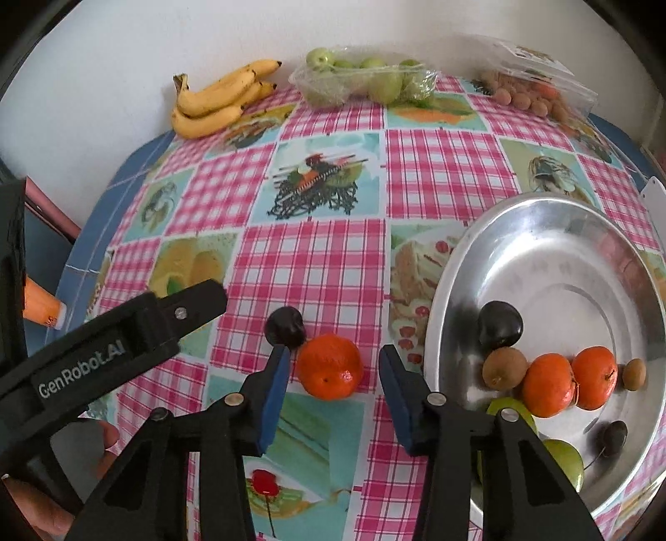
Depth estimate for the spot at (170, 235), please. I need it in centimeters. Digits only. 24.5
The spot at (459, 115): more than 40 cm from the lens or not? No
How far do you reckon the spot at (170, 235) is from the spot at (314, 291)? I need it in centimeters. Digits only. 19.4
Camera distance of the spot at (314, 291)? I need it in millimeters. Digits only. 176
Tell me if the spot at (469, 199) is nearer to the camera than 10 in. Yes
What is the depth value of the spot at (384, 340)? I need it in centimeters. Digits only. 15.1
